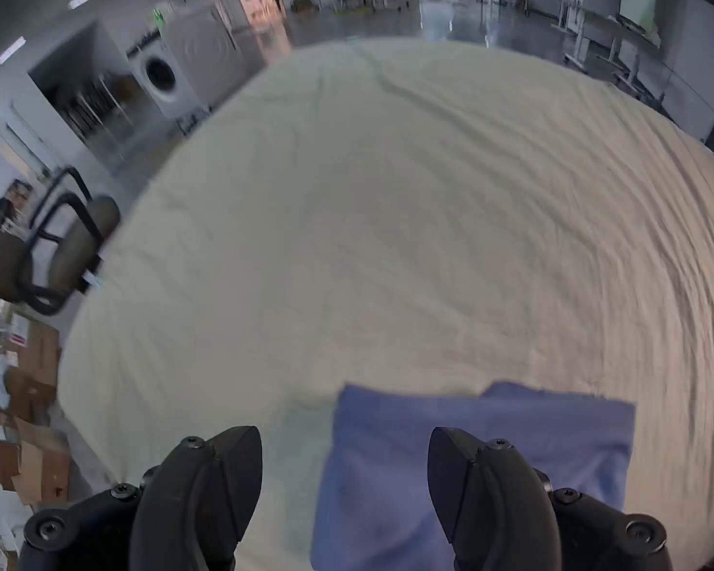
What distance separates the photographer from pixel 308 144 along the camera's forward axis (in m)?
0.368

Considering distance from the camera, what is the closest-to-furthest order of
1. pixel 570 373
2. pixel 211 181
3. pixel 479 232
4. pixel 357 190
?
pixel 570 373, pixel 479 232, pixel 357 190, pixel 211 181

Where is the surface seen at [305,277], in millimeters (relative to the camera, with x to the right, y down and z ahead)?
(-49, -8, 262)

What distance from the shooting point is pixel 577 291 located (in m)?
0.208

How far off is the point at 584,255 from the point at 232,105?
29.12 inches

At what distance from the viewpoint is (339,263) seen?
261mm

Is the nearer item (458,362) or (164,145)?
(458,362)

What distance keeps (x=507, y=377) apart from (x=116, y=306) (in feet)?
1.613

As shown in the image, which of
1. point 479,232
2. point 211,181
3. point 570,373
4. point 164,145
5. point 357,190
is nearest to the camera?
point 570,373

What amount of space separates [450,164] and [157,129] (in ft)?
9.025

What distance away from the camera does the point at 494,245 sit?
0.797 feet

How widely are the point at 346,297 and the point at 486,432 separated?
0.162 meters

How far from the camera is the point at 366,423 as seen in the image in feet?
0.633

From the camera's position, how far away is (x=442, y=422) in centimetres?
18.3

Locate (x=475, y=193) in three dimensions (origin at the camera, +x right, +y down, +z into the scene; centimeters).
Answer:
(12.9, -10.2, 27.6)

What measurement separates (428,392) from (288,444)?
123 millimetres

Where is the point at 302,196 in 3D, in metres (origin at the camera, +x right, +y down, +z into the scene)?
(-0.064, -0.107, 0.316)

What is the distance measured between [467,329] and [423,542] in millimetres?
175

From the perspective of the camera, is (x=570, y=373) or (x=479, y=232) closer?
(x=570, y=373)

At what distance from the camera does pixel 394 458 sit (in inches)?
7.03

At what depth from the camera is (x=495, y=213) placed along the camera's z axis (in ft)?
0.854

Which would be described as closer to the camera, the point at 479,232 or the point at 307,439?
the point at 307,439

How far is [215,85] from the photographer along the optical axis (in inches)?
62.08
